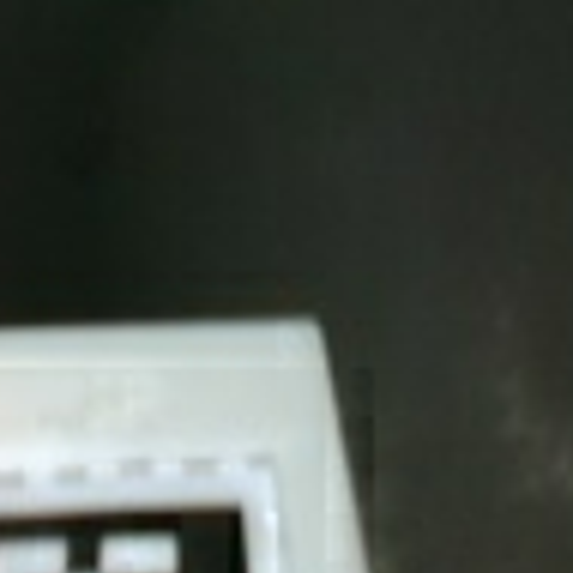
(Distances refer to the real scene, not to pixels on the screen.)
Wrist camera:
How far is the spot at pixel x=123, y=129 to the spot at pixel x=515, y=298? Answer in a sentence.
It's about 57mm.

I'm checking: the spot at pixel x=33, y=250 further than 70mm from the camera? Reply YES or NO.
YES.

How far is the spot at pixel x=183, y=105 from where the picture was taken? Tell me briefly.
Close to 126mm.

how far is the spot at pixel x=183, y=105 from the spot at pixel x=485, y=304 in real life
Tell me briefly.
roughly 46mm

